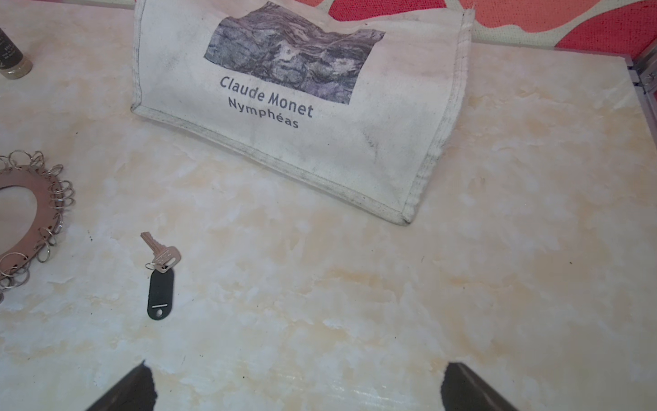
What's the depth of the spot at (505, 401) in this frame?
0.081 m
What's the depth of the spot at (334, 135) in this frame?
0.300 m
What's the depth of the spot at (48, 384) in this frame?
0.239 m
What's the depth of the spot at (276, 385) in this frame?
0.251 m
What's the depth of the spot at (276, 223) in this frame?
0.316 m
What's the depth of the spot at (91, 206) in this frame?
0.314 m
